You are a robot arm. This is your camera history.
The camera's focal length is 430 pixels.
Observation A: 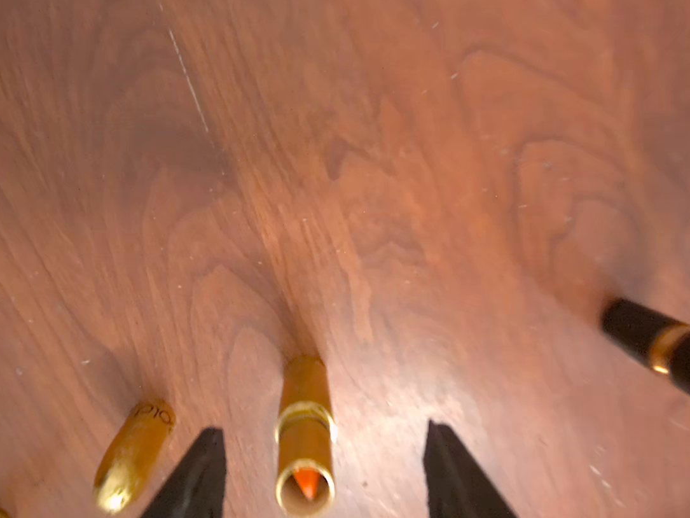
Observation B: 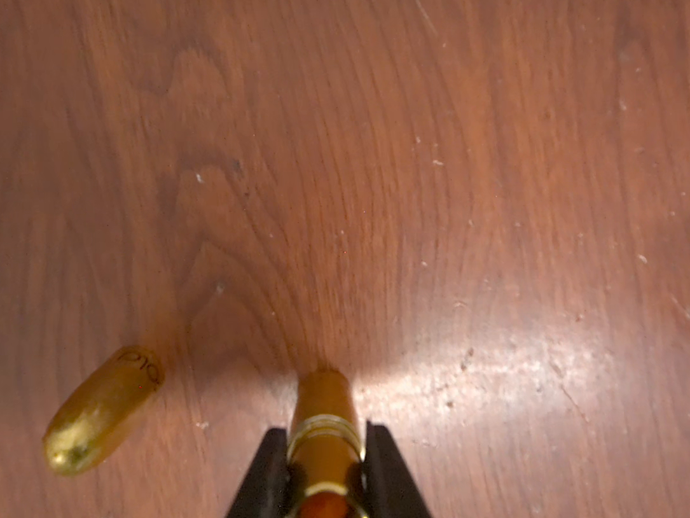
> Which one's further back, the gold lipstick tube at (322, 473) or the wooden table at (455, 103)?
The wooden table.
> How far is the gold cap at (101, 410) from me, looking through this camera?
10.9 cm.
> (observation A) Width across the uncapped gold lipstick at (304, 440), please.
1.8 cm.
